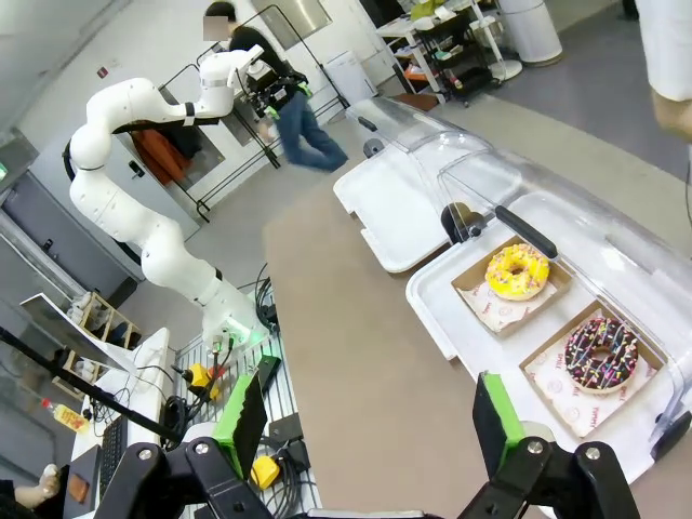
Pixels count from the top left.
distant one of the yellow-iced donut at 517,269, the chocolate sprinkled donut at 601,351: yellow-iced donut
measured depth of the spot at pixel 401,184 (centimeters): 90
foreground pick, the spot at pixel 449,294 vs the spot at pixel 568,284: spot at pixel 568,284
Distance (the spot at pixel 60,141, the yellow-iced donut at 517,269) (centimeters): 473
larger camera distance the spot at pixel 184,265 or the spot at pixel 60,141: spot at pixel 60,141
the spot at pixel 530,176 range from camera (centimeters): 64
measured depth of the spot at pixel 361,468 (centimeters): 50
